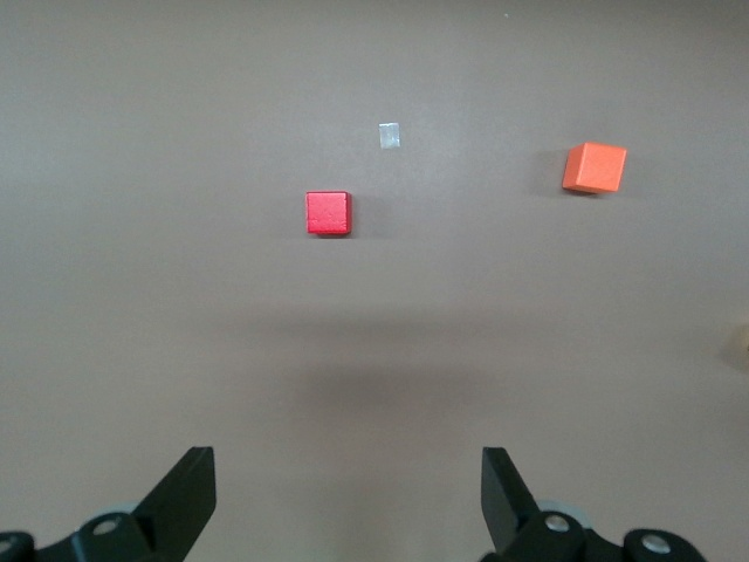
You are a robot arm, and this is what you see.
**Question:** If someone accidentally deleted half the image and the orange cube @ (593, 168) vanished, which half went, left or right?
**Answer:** Right.

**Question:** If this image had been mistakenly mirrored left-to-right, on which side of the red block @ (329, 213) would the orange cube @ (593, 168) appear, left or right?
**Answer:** Left.

